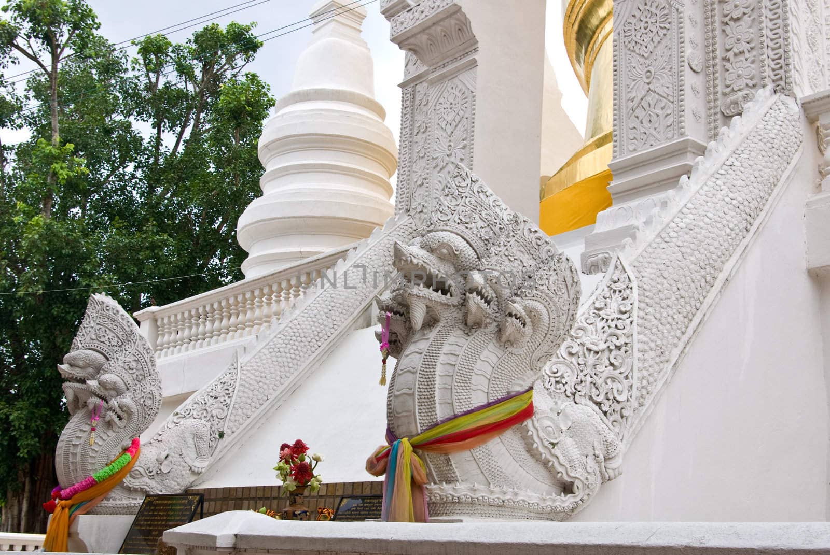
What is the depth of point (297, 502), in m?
4.031
